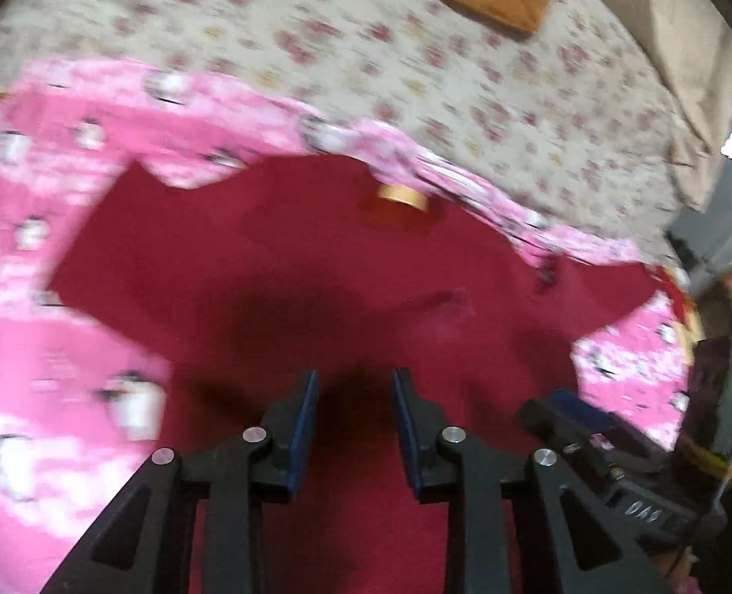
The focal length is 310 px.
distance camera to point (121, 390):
129 mm
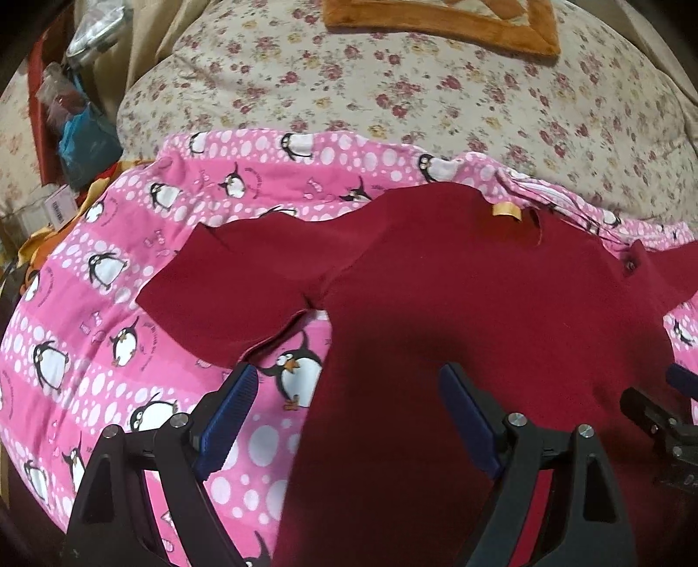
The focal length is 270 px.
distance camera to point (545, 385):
135 mm
